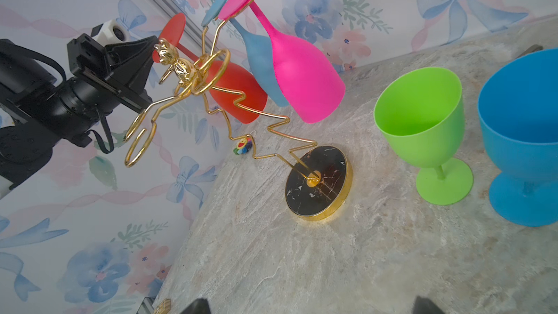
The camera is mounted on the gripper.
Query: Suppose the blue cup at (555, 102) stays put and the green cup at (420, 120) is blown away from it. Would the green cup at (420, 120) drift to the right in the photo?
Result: no
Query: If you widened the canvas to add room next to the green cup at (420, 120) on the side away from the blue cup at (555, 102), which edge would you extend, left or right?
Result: left
